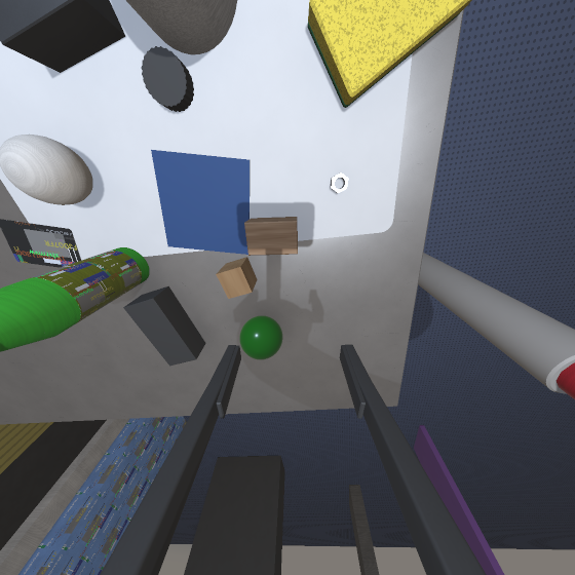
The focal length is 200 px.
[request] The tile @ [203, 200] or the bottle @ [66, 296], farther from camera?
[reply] tile
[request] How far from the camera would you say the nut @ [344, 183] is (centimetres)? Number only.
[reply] 20.4
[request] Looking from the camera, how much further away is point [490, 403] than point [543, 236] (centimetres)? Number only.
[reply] 48.2
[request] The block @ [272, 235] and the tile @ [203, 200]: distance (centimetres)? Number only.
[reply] 8.9
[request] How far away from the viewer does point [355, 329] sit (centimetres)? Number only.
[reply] 29.2
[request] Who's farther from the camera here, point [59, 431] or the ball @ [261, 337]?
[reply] point [59, 431]
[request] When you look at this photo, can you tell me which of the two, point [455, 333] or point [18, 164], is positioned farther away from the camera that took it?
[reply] point [455, 333]
